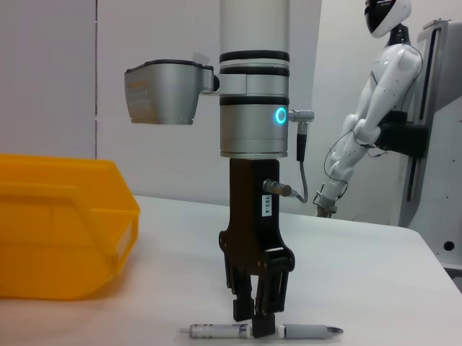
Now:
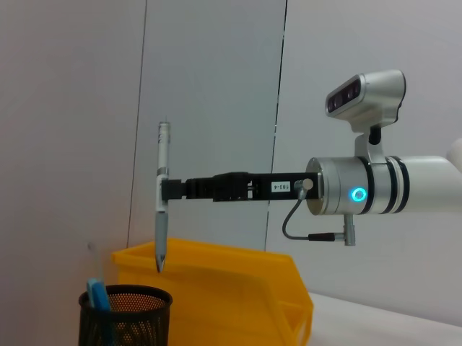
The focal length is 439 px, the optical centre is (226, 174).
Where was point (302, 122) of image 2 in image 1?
[125, 12]
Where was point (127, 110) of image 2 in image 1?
out of view
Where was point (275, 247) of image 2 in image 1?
[106, 153]
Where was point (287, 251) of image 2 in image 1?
[120, 156]
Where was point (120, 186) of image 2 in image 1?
out of view
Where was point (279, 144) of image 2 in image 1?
[101, 38]
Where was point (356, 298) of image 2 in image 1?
[189, 196]
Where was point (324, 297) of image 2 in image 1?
[159, 198]
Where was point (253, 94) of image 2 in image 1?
out of view
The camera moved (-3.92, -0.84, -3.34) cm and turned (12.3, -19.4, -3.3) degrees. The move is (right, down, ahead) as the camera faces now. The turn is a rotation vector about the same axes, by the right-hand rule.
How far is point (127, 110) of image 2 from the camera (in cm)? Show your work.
Match in image 1: out of view, so can't triangulate
Estimated depth: about 55.4 cm
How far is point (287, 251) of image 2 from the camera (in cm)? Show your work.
Match in image 1: (120, 156)
Lens distortion: small
Corrected for the turn = (120, 156) rotated by (-12.3, 19.4, 3.3) degrees = (269, 249)
Parallax in x = 269 - 287 = -18 px
Pixels from centre = 269 - 226 = 43 px
Depth = (focal length * move right - pixels from centre * move ahead) / parallax = (439 * (-3.92) - 43 * (-3.34)) / (-18) = (-1720.88 - (-143.62)) / (-18) = -1577.26 / (-18) = 87.6 cm
